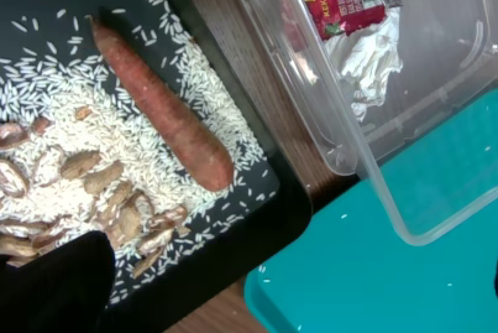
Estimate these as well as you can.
Input: Which of the two, the teal tray at (x=350, y=281) or the carrot at (x=194, y=142), is further from the camera?
Output: teal tray
Input: Width of the carrot at (x=194, y=142) please. [cm] Digits only.
Output: 2.0
Input: What is the longest measurement of the carrot at (x=194, y=142), in cm? Digits only.
Output: 12.3
Input: I want to know how far the teal tray at (x=350, y=281) is from the carrot at (x=194, y=142). [cm] Digits only.
Output: 22.0
